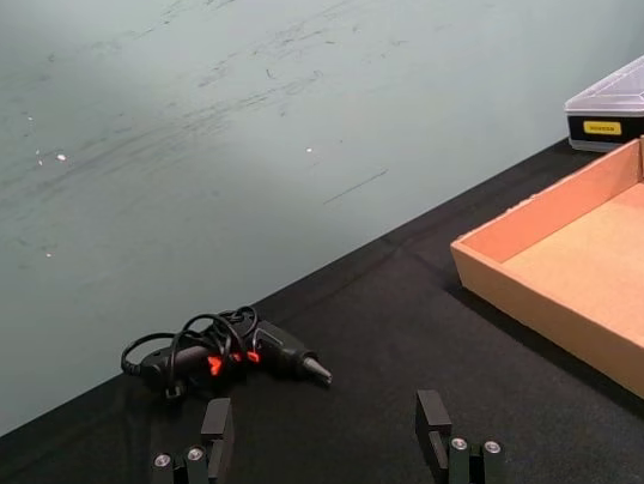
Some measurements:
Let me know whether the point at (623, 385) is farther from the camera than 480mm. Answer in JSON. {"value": false}
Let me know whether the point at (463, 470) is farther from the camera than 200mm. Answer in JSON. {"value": false}
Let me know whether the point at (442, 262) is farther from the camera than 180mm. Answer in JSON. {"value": true}
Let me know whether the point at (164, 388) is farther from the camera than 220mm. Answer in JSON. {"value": true}
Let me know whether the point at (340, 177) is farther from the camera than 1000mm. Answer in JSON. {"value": false}
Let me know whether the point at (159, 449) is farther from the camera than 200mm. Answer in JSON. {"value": true}
